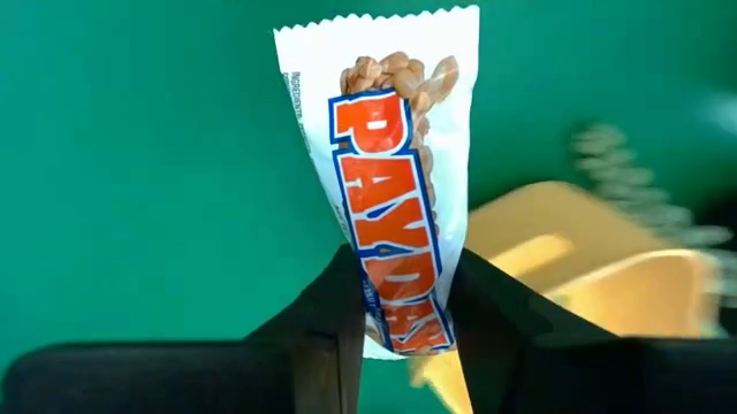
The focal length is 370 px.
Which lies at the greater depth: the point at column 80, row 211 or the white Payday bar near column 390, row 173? the point at column 80, row 211
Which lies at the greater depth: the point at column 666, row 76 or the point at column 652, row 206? the point at column 652, row 206
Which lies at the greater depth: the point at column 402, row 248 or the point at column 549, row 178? the point at column 549, row 178
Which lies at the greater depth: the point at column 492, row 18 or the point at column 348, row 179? the point at column 492, row 18
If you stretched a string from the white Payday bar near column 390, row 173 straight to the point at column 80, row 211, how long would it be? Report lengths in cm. roughly 12.1 cm
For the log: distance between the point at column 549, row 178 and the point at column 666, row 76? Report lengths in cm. roughly 5.6 cm
